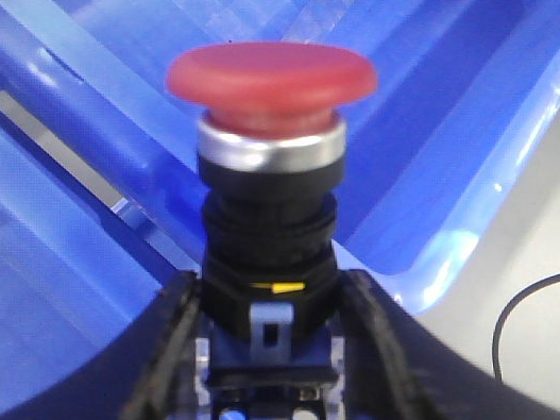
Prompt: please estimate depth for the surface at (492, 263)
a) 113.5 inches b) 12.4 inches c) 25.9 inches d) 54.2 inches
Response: d

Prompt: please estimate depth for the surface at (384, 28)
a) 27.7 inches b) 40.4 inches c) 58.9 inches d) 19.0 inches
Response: d

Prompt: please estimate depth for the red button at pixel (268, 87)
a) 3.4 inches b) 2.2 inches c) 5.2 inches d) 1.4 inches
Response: a

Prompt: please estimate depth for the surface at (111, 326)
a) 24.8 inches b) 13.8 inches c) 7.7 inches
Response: c

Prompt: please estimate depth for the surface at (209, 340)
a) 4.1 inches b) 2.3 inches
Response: a

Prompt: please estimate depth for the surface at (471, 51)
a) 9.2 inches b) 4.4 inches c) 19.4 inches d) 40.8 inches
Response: c

